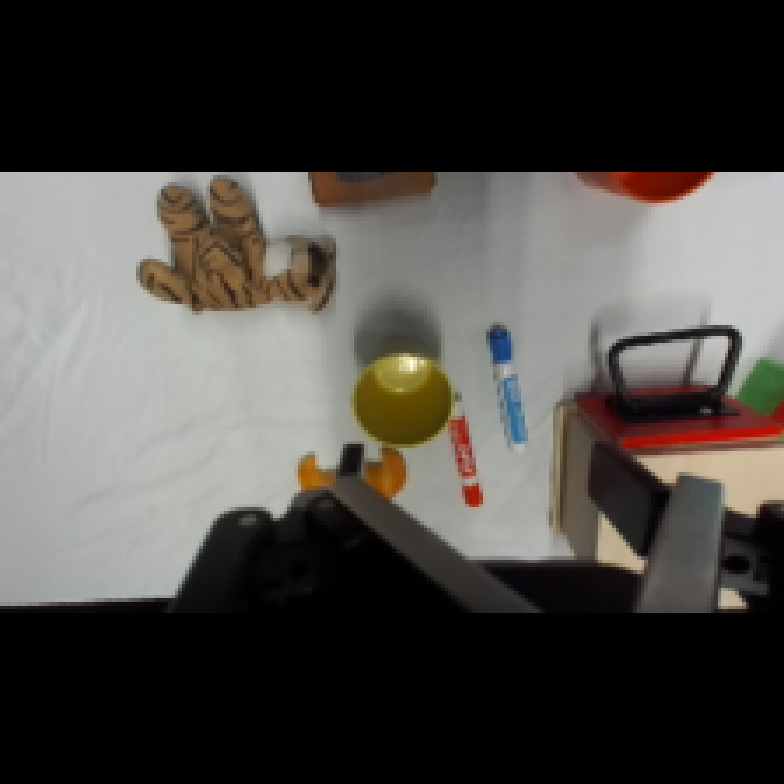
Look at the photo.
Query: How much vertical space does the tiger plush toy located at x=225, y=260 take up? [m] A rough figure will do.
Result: roughly 0.07 m
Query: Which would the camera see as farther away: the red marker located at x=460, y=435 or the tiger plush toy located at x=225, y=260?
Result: the red marker
